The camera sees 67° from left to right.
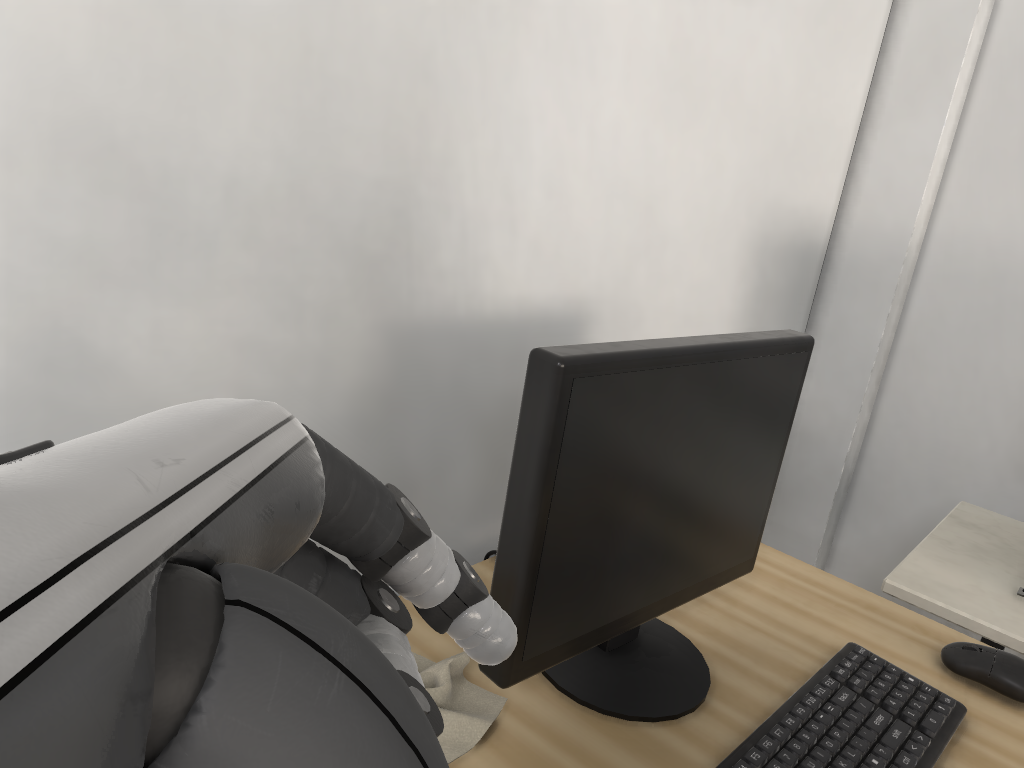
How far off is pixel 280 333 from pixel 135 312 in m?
0.14

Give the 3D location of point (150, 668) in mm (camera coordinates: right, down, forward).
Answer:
(-33, 26, 71)

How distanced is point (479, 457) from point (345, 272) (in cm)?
35.5

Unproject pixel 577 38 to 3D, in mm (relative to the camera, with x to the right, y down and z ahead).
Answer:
(80, -419, 935)

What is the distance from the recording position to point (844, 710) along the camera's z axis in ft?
2.64

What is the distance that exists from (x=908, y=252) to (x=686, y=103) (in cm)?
79.9

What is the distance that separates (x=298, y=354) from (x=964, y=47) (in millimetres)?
1514

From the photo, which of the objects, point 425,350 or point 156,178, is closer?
point 156,178

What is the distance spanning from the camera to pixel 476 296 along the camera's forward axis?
938 millimetres

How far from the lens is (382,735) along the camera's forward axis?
8.3 cm

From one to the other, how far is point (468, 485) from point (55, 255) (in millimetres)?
589

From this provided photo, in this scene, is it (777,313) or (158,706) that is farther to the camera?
(777,313)

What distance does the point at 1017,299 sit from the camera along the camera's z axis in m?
1.62

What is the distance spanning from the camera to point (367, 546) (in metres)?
0.16

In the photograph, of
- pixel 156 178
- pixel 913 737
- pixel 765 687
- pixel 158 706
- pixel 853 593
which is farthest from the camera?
pixel 853 593

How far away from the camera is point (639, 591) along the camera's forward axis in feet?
2.58

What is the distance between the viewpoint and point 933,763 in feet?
2.48

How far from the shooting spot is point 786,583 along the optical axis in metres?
1.09

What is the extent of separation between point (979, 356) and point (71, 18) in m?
1.76

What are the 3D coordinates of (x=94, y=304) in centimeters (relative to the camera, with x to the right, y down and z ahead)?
(-33.1, -6.3, 61.0)

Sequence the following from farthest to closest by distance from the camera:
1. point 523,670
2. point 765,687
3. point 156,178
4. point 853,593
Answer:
point 853,593, point 765,687, point 523,670, point 156,178

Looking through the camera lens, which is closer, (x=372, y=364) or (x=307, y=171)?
(x=307, y=171)

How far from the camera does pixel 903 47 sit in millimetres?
1621
